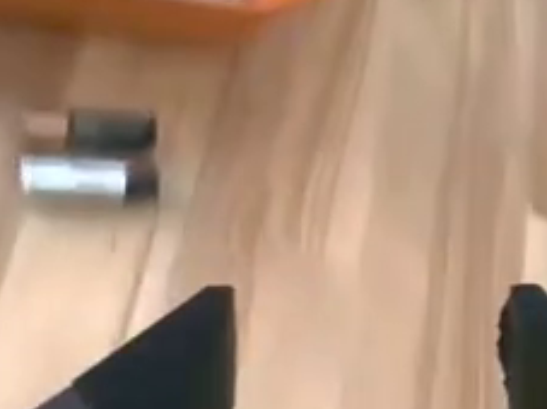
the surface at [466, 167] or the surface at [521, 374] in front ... surface at [521, 374]
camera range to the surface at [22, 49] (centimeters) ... 29
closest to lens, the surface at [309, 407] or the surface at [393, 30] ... surface at [309, 407]
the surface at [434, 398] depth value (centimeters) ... 32
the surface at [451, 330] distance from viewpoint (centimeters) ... 34
